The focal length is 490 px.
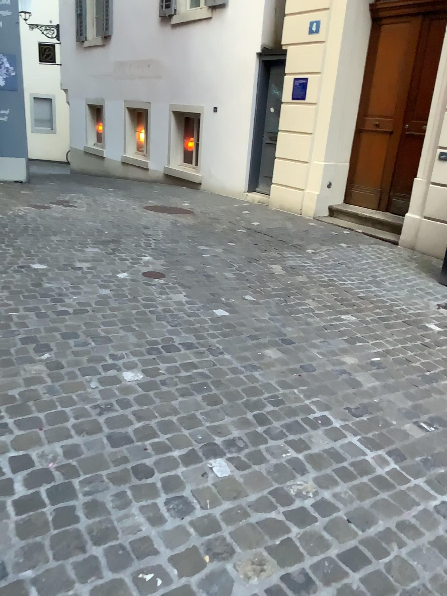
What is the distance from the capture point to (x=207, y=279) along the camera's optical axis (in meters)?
3.90

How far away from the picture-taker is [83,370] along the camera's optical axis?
234 centimetres

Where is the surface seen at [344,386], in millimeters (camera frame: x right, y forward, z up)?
(638, 2586, -497)

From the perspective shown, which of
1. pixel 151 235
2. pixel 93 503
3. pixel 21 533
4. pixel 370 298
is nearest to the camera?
pixel 21 533

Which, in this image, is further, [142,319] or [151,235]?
[151,235]

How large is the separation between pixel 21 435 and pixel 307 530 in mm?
1080

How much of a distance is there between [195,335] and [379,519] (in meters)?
1.49

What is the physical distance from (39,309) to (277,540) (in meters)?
1.97

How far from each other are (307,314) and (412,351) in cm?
73

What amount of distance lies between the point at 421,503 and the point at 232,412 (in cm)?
82

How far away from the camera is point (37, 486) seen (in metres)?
1.61

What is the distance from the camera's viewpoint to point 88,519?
59.9 inches

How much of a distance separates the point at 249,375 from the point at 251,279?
1.61 m

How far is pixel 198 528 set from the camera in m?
1.55

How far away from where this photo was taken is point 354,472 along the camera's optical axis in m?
1.91

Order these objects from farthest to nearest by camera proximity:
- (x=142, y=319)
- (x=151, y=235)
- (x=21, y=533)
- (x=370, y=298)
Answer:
(x=151, y=235) → (x=370, y=298) → (x=142, y=319) → (x=21, y=533)

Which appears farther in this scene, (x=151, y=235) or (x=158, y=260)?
(x=151, y=235)

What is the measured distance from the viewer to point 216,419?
7.02 feet

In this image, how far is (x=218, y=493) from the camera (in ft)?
5.60

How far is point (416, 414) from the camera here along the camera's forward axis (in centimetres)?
240

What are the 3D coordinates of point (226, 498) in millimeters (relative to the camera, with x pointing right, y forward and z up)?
(11, 1692, -707)

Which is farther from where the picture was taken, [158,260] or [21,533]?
[158,260]

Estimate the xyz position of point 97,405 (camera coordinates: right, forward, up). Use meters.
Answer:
(-0.53, 2.09, -0.48)
